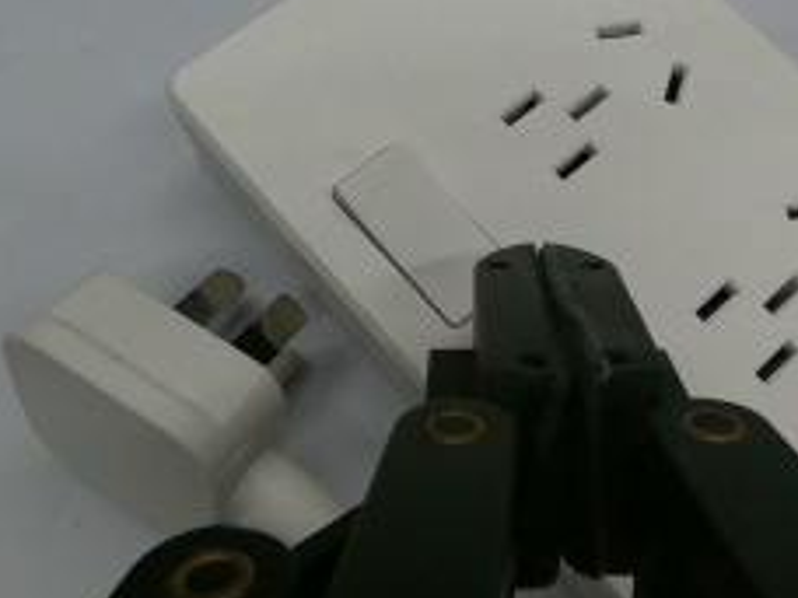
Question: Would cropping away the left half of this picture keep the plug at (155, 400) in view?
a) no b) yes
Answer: a) no

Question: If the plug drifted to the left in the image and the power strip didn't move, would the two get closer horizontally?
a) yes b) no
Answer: b) no

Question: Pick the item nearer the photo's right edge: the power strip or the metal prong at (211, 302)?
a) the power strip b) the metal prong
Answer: a) the power strip

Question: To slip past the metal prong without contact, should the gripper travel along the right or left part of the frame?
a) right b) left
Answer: a) right

